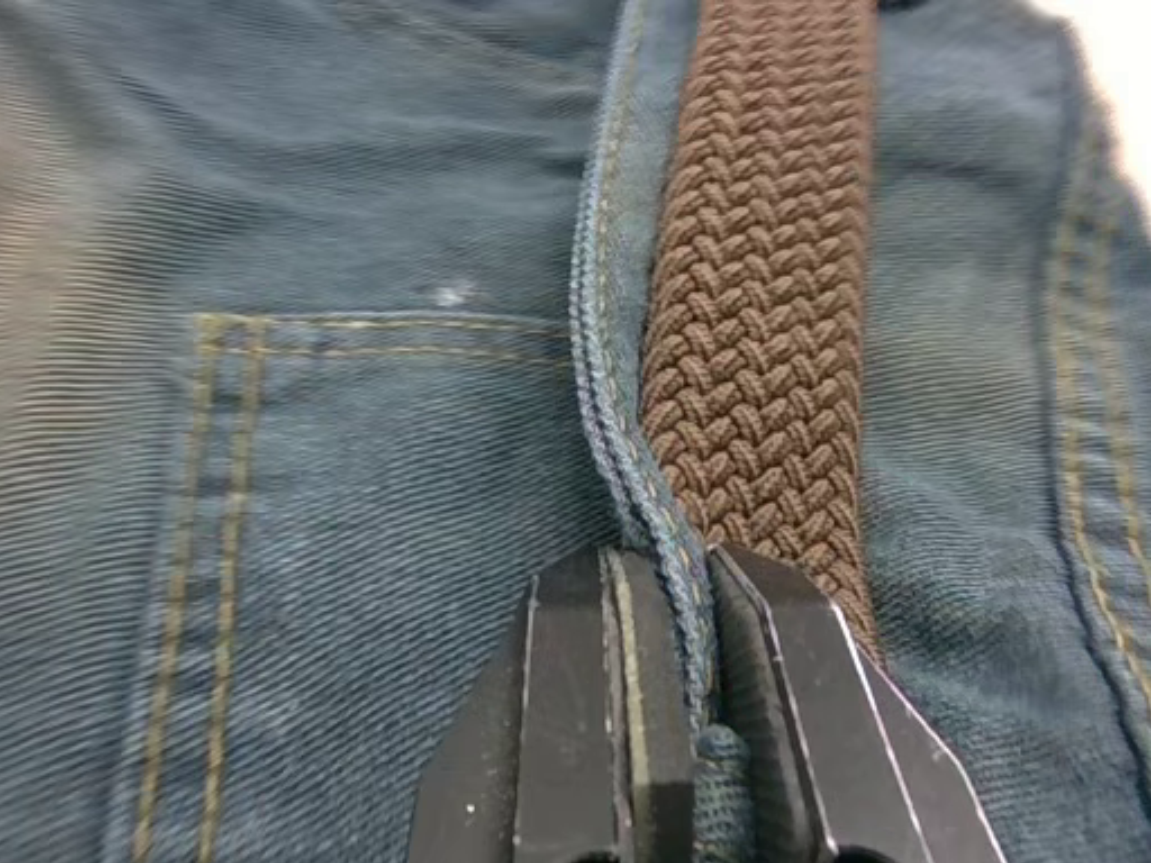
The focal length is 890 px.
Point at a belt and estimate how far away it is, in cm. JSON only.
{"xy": [763, 340], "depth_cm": 10.8}
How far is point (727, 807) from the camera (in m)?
0.068
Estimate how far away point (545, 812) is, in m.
0.058
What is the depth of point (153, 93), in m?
0.139
